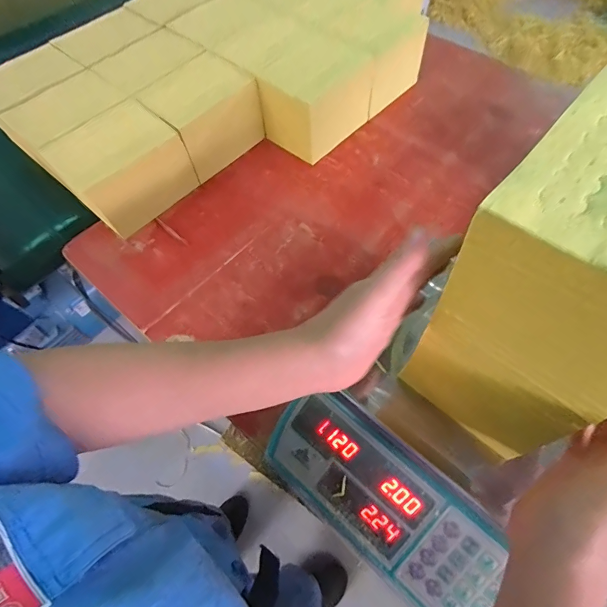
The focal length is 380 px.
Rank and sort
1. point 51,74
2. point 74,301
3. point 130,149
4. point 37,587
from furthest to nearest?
point 74,301 > point 51,74 > point 130,149 > point 37,587

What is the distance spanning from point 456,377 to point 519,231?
16.2cm

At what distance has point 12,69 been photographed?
614mm

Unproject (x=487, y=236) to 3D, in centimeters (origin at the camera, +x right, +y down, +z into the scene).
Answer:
(9.6, -3.5, 19.9)

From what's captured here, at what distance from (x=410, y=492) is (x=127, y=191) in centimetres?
53.6

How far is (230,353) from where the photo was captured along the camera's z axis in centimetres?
27.5

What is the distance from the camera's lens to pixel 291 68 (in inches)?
26.87

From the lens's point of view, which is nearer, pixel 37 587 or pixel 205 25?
pixel 37 587

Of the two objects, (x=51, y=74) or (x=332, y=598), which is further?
(x=332, y=598)

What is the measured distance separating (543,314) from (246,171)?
1.852ft

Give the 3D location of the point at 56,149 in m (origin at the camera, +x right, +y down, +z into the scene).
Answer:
(-0.348, -0.216, 0.534)

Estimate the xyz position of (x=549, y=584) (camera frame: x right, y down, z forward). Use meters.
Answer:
(0.141, 0.162, 0.218)

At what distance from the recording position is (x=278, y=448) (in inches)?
15.92

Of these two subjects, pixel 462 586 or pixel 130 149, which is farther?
pixel 130 149

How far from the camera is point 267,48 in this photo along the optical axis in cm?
68.6

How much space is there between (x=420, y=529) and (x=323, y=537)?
0.907m

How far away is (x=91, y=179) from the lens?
1.667ft

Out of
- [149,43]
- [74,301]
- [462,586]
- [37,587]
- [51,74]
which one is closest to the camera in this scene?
[37,587]

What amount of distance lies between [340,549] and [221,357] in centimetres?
110.1

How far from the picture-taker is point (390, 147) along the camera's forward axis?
689mm

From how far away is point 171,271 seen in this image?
1.898 feet

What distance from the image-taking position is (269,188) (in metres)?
0.643

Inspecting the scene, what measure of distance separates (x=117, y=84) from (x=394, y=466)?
0.763 m
